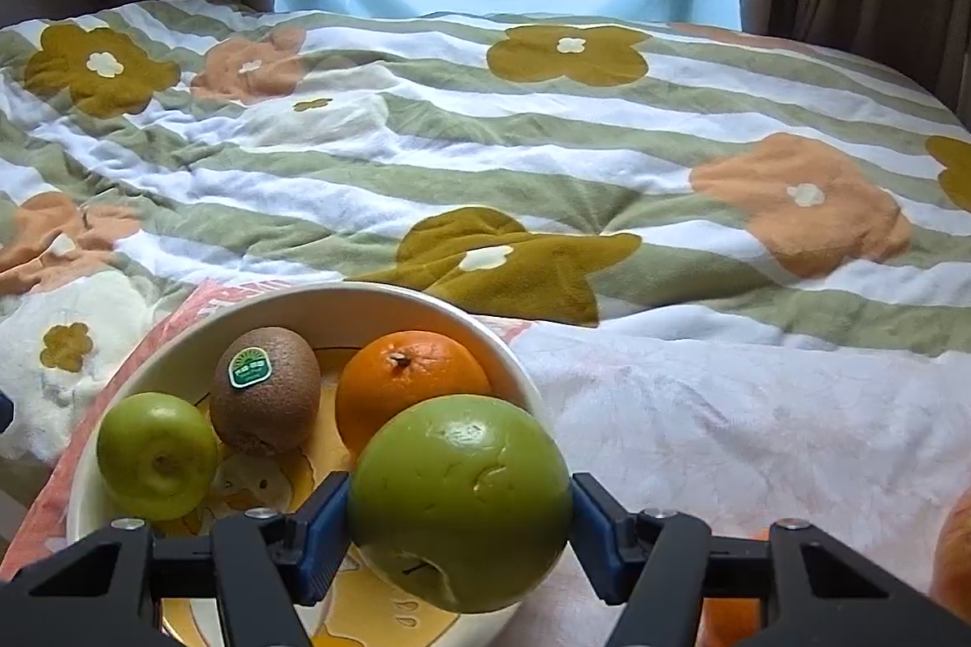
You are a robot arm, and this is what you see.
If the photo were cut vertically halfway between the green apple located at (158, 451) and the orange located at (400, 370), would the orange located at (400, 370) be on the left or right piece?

Right

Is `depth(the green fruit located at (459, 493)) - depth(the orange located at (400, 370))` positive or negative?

Negative

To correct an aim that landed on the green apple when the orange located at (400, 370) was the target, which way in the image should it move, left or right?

Right

